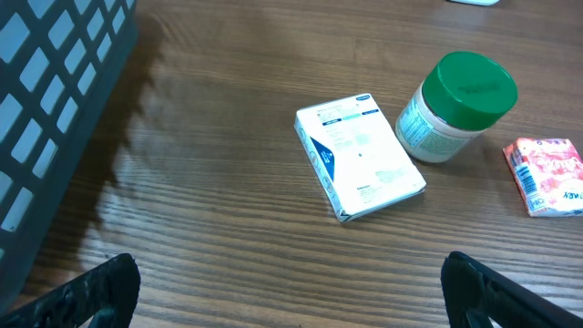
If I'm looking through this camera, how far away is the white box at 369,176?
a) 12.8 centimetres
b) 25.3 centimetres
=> b)
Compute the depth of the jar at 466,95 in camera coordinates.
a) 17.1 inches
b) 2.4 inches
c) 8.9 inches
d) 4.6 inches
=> c)
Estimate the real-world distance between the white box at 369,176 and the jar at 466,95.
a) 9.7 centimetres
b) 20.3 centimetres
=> a)
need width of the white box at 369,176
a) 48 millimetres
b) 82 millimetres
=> b)
